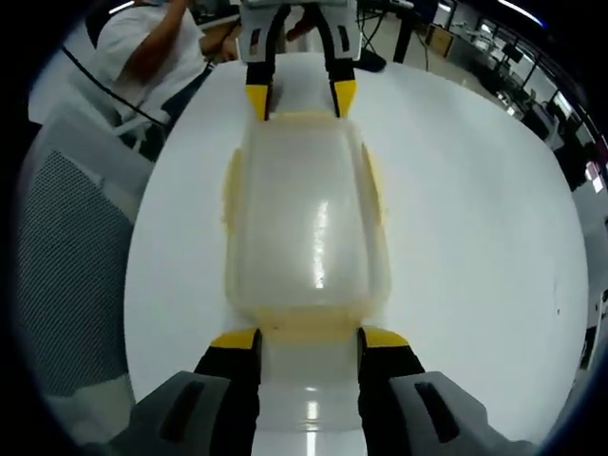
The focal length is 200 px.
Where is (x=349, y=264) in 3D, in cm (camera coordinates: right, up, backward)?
(2.9, -2.1, -13.8)

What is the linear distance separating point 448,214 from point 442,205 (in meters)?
0.010

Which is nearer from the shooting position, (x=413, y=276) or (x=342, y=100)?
(x=413, y=276)

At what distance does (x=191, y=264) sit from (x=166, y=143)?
162 millimetres

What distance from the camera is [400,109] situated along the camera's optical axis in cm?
19.9

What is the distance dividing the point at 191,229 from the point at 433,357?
0.222 meters

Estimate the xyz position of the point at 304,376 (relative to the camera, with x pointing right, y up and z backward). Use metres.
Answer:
(-0.002, -0.097, -0.112)

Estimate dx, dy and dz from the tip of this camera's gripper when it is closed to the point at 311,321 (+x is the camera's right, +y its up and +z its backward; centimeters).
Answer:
(-0.9, -0.3, 0.3)

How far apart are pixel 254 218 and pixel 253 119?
0.122 m

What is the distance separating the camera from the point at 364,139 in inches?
6.98

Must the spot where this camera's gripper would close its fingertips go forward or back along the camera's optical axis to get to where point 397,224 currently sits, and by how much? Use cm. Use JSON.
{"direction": "forward", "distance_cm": 2.0}

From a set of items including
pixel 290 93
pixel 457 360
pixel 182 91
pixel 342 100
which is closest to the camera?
pixel 457 360

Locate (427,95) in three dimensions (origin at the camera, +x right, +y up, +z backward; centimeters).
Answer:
(19.1, 22.2, -22.1)

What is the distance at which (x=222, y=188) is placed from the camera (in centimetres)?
15.8

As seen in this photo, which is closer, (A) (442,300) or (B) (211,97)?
(A) (442,300)

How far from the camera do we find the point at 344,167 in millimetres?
165

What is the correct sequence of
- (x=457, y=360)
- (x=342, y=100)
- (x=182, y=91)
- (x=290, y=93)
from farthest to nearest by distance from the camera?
1. (x=182, y=91)
2. (x=290, y=93)
3. (x=342, y=100)
4. (x=457, y=360)

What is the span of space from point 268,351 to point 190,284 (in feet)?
0.252

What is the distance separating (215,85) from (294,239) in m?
0.283

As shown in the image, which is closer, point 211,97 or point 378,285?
point 378,285

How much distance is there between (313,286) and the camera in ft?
0.436

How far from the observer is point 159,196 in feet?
0.518

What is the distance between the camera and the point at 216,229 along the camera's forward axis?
0.146m

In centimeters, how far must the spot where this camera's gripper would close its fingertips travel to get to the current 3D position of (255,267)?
5.9

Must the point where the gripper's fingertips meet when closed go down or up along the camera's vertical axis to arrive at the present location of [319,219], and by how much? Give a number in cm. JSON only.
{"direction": "up", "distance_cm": 6.6}

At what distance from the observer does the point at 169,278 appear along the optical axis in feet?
0.436

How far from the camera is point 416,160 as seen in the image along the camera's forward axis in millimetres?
171
